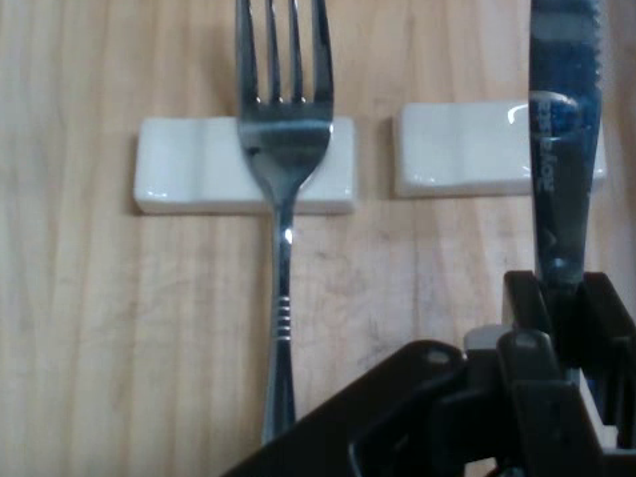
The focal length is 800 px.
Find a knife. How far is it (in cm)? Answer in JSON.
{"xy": [566, 17], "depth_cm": 17.4}
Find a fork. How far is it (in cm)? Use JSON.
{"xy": [284, 133], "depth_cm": 27.2}
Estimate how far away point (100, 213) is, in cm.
28.4
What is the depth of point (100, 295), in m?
0.276
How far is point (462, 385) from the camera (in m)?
0.134
